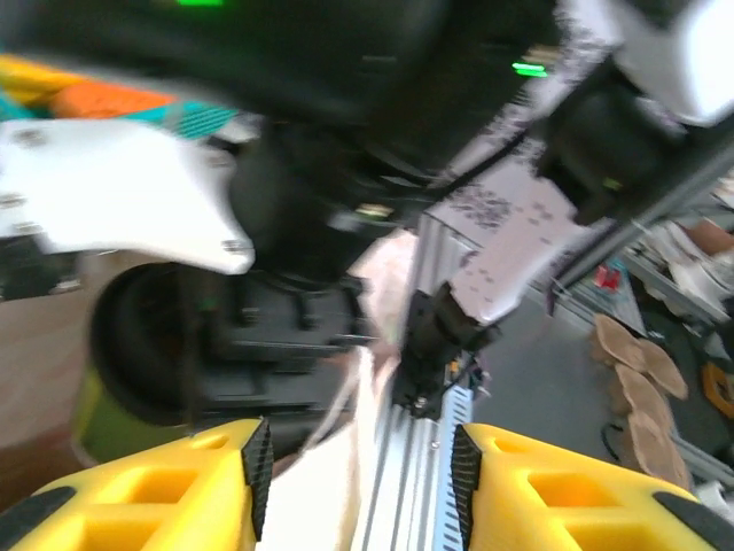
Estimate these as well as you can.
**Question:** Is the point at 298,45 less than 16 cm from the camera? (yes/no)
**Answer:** Yes

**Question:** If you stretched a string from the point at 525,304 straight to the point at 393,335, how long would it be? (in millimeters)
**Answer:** 335 mm

